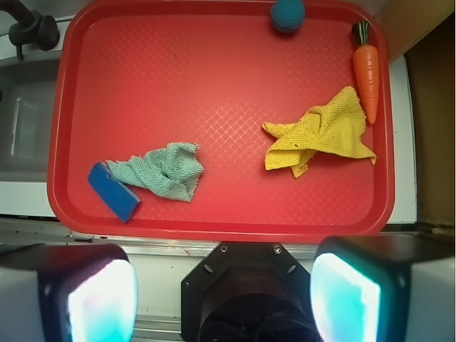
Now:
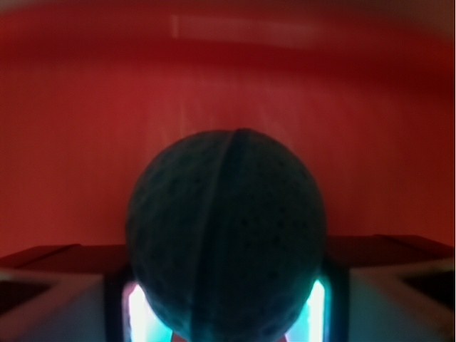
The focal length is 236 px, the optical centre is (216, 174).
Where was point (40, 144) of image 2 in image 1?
[198, 35]
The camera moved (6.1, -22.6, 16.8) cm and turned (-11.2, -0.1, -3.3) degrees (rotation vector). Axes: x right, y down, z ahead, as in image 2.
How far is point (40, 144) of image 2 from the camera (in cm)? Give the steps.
Same point in image 1: (198, 35)
Lens distortion: too large to triangulate
Estimated depth ≈ 9.2 cm
